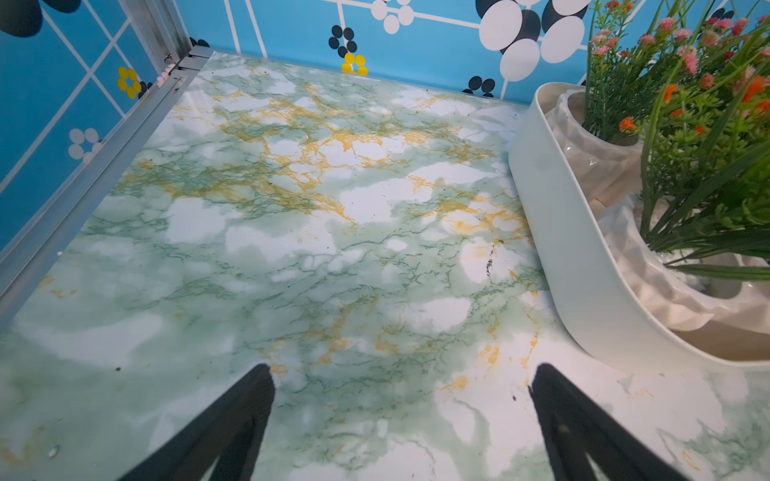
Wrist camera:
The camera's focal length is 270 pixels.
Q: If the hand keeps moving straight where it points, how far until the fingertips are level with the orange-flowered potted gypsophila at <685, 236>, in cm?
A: 8.4 cm
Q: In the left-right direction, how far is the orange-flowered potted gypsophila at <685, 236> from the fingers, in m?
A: right 0.179 m
